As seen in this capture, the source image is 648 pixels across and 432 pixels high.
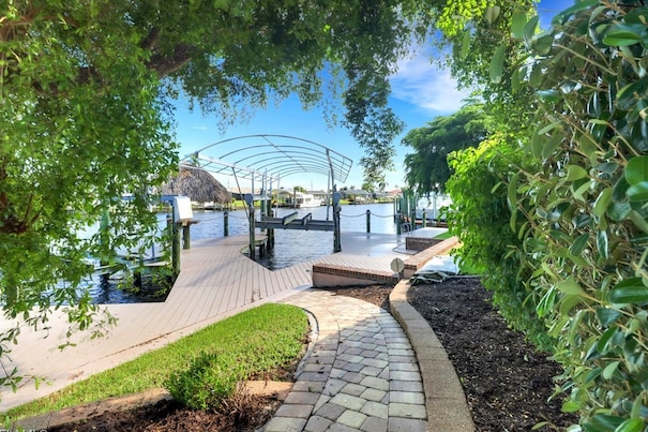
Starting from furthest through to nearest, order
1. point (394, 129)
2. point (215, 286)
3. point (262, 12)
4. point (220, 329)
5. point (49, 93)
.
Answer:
point (215, 286) → point (220, 329) → point (394, 129) → point (262, 12) → point (49, 93)

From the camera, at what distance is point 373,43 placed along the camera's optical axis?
8.56 feet

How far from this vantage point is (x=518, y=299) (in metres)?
2.26

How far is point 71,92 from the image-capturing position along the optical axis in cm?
125

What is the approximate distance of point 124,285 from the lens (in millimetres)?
1978

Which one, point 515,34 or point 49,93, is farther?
point 49,93

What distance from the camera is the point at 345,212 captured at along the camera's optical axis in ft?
93.1

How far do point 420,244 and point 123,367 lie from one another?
26.4 feet

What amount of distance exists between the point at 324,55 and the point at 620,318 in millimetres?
2585

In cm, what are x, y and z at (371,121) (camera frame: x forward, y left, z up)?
(322, -44, 88)

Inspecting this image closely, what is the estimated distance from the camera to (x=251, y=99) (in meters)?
3.31

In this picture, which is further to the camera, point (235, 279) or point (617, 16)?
point (235, 279)

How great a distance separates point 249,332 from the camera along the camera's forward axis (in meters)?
3.80

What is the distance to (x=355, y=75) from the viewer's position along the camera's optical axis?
2981 mm

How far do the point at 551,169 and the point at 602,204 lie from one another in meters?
0.38

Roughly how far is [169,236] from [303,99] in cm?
218

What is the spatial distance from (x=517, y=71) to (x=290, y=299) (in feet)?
16.6

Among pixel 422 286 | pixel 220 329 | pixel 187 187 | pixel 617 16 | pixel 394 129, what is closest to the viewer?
pixel 617 16

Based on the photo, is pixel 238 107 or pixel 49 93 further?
pixel 238 107

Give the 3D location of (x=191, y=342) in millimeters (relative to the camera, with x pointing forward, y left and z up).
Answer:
(3837, 1509, -1433)

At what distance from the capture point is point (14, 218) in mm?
1509

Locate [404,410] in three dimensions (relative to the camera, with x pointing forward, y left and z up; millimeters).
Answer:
(2141, -501, -1213)

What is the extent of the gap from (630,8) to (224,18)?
202cm
